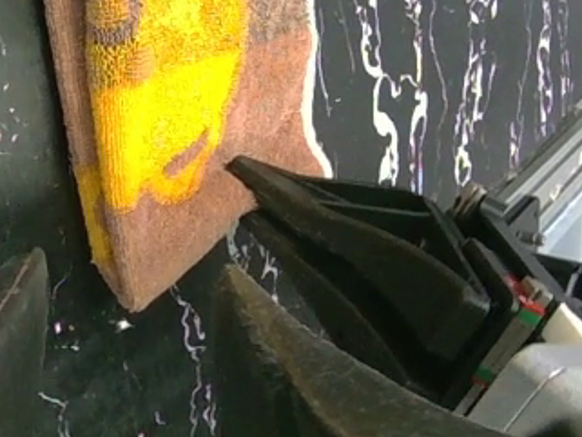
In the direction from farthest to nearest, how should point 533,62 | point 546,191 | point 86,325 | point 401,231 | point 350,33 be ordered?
point 546,191
point 533,62
point 350,33
point 401,231
point 86,325

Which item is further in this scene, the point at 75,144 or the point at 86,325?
the point at 86,325

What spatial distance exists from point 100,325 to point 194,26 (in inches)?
4.57

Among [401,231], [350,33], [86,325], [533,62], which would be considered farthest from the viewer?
[533,62]

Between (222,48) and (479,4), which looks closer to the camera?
(222,48)

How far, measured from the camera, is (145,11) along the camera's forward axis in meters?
0.246

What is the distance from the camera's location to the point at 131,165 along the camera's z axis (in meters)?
0.261

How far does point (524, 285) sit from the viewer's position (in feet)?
0.860

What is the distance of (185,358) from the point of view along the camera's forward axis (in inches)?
13.38

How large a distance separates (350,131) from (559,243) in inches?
16.82

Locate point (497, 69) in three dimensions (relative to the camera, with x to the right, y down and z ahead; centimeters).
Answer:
(14.2, -10.6, 58.5)

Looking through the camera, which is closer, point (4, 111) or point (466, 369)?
point (4, 111)

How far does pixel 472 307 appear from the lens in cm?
25.6

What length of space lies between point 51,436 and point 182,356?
0.241 ft

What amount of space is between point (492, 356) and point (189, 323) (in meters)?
0.130

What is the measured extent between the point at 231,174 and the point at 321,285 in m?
0.057

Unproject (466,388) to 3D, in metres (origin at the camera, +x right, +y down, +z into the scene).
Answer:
(0.053, 0.053, 0.263)

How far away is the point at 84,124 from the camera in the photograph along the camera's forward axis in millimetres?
250

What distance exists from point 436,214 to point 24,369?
8.44 inches

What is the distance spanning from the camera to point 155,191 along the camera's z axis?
0.276 m

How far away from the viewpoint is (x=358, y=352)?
0.949 ft

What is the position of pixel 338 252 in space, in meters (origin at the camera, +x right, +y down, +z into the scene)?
(0.016, 0.012, 0.297)

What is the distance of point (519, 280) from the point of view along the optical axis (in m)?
0.276
